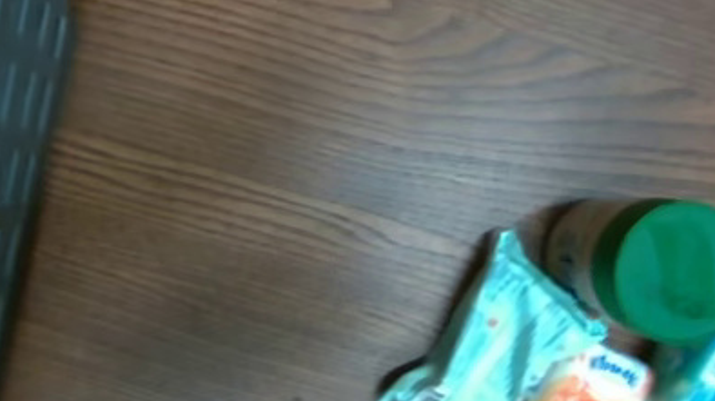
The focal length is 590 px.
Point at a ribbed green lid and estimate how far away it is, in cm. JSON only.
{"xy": [672, 254], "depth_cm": 26.1}
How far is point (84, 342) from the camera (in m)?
0.34
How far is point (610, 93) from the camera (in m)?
0.34
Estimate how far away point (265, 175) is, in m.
0.34
